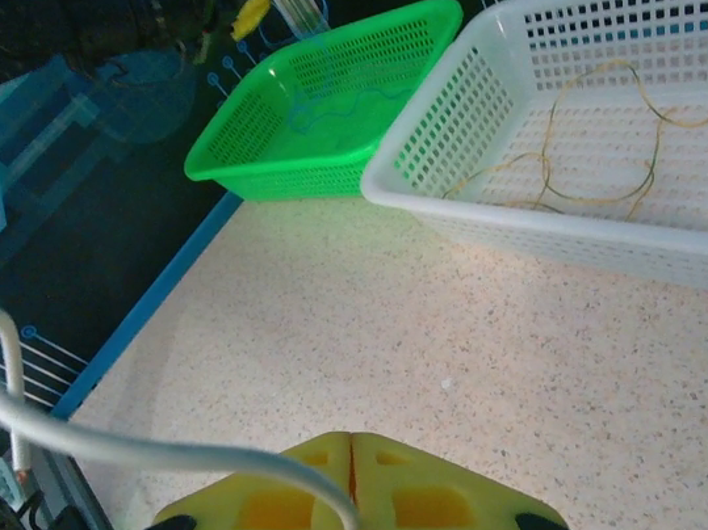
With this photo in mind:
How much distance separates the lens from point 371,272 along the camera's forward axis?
1.750 ft

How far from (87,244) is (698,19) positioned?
2.404 ft

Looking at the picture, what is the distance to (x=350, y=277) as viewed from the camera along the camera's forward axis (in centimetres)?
54.6

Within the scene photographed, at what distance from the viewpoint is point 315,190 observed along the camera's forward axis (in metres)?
0.630

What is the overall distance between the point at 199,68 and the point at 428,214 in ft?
1.749

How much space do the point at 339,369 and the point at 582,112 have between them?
0.342m

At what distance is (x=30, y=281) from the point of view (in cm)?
67.2

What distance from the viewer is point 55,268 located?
0.690 meters

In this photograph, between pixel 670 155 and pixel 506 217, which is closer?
pixel 506 217

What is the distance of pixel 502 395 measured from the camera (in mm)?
382

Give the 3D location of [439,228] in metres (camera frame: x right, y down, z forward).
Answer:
(0.076, -0.032, 0.464)

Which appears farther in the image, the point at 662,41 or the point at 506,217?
the point at 662,41

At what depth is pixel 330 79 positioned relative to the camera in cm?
77.2

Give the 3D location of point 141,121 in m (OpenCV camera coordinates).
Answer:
(-0.302, -0.204, 0.723)

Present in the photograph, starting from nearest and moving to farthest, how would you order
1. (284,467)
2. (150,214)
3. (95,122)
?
(284,467) → (95,122) → (150,214)

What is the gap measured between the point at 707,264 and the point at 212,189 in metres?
0.688

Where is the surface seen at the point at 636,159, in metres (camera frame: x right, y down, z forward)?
(0.240, -0.090, 0.438)

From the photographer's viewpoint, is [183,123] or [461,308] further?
[183,123]

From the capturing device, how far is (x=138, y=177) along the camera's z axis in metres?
0.738

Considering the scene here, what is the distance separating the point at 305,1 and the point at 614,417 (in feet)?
2.499

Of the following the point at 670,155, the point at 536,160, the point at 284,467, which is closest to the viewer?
the point at 284,467

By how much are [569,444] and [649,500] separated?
0.054 metres

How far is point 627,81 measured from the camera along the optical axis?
0.477 metres
